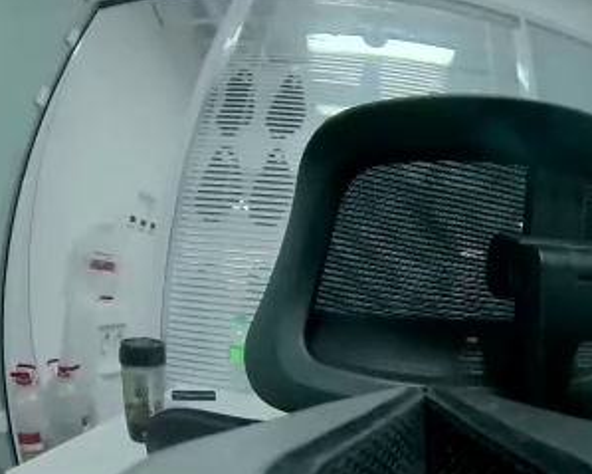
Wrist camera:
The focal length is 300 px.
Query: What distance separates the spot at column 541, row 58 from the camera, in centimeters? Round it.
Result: 92 centimeters
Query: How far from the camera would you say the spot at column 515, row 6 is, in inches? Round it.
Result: 38 inches
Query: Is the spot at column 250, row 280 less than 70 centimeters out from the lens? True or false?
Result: False
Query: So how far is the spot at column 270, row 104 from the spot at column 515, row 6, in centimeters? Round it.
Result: 125 centimeters
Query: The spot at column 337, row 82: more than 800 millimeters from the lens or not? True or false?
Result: True
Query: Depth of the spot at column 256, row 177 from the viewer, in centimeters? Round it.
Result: 110 centimeters
